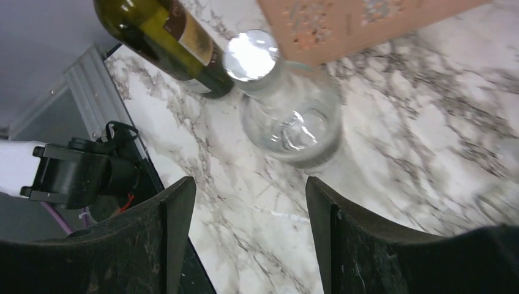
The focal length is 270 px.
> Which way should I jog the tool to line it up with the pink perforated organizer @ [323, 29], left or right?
right
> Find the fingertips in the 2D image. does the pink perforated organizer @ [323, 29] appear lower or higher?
higher
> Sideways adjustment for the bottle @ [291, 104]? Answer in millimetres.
right 28 millimetres
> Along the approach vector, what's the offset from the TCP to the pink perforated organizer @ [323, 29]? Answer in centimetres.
around 21.7 centimetres
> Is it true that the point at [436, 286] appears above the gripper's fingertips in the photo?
no
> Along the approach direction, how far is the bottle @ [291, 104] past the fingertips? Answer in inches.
around 2.8 inches
